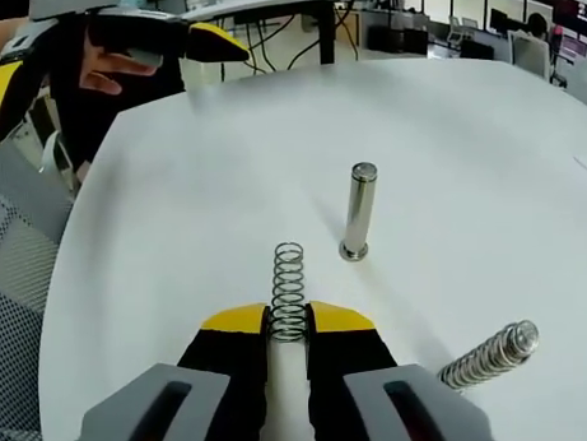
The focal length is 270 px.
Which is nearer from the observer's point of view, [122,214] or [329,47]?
[122,214]

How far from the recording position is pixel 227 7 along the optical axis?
25.1cm

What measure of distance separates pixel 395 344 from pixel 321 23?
2.043 ft

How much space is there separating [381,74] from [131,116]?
0.434 m

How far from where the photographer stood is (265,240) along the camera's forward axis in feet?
0.532

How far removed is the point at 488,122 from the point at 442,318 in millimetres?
288

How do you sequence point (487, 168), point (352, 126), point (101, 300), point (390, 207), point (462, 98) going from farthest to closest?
point (462, 98) > point (352, 126) > point (487, 168) > point (390, 207) > point (101, 300)

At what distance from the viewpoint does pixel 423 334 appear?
4.38 inches

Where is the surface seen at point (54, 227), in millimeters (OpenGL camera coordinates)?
(-215, -15, -173)

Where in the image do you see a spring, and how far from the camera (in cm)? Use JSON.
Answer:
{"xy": [289, 274], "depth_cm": 14.4}

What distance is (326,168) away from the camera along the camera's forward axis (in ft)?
0.695

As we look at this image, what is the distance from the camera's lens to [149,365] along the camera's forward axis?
4.12 inches

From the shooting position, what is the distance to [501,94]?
35.6cm

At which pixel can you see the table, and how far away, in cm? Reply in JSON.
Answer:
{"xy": [178, 205], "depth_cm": 19.0}

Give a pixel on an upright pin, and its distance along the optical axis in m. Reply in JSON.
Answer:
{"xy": [355, 213], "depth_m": 0.127}

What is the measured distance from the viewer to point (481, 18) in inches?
127.06

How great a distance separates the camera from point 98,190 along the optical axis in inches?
8.33

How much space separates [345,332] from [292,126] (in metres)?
0.230

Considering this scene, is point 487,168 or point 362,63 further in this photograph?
point 362,63

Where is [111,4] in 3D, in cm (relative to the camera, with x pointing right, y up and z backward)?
(-13.9, 16.0, -11.9)
